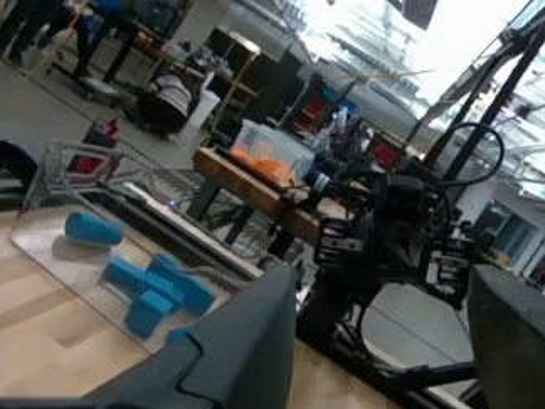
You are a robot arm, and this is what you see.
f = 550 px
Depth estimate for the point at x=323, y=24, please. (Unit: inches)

202.9 in

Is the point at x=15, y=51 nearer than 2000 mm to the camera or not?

no

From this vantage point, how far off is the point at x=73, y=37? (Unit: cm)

533.1 cm

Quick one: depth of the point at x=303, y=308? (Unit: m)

0.766 m

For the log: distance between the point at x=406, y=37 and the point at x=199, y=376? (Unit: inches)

207.8 in

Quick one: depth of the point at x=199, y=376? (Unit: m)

0.064 m

